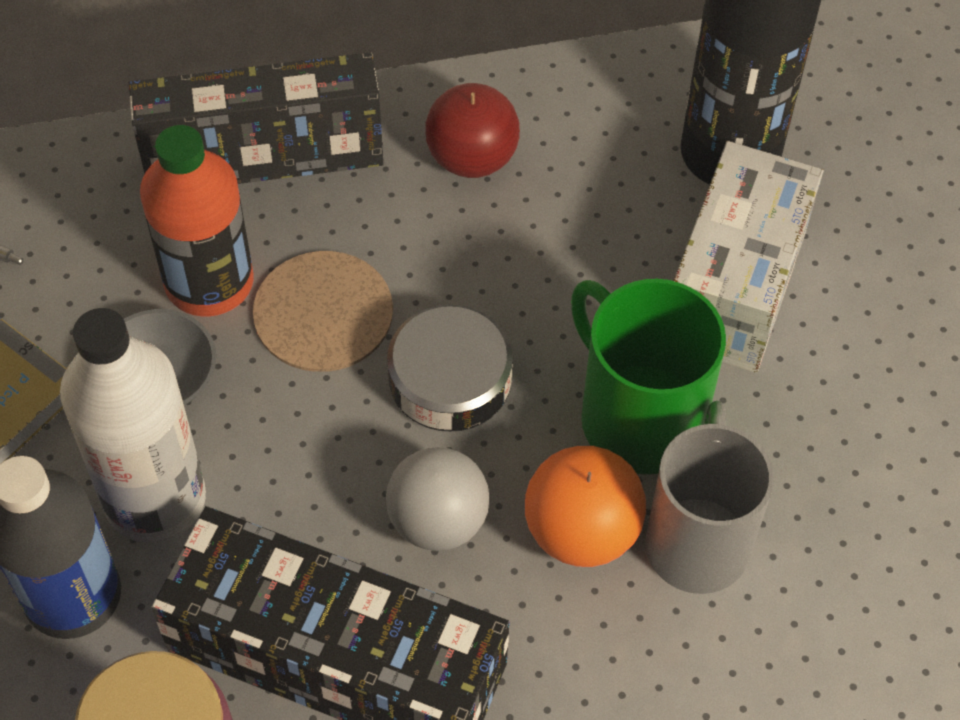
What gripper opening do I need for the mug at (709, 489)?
67 millimeters
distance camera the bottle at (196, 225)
1174 millimeters
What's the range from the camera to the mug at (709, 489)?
1179 millimeters
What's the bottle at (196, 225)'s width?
62 millimeters
